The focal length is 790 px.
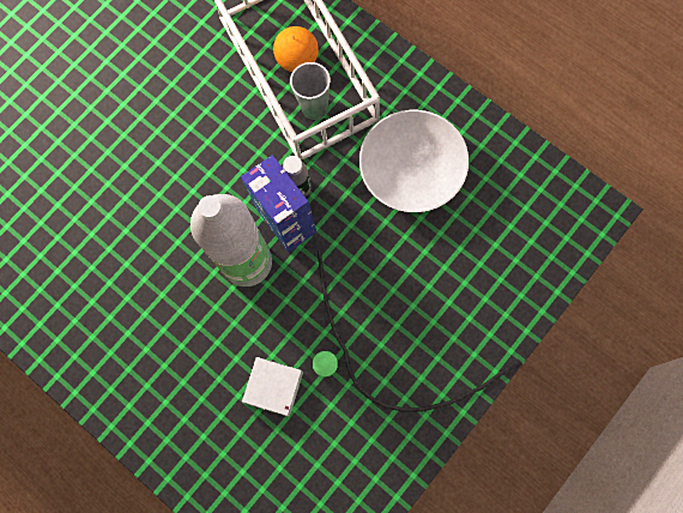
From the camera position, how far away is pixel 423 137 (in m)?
1.386

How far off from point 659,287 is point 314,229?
116.0cm

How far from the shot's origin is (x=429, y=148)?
138.9 cm

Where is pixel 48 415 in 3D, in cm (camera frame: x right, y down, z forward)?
(-76.7, 41.5, 207.1)

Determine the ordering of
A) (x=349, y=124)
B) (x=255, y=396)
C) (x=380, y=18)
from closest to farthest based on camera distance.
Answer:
(x=255, y=396) < (x=349, y=124) < (x=380, y=18)

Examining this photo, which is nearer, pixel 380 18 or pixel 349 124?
pixel 349 124

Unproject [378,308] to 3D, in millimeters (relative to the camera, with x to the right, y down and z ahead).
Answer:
(62, 87, 1329)

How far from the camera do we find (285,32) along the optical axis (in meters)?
1.386

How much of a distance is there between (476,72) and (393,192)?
1024mm

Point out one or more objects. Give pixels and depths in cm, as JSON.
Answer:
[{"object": "box", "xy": [279, 203], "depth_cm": 120.1}, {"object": "bottle", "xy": [231, 239], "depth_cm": 111.0}]

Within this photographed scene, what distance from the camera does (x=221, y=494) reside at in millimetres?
1266

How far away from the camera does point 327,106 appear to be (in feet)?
4.587

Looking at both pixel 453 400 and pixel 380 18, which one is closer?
pixel 453 400

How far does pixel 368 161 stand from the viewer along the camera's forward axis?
1362 millimetres

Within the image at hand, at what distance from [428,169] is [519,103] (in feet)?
3.143

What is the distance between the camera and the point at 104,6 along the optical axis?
1495mm

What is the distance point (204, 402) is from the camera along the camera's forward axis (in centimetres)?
130.3

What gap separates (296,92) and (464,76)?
1062 mm
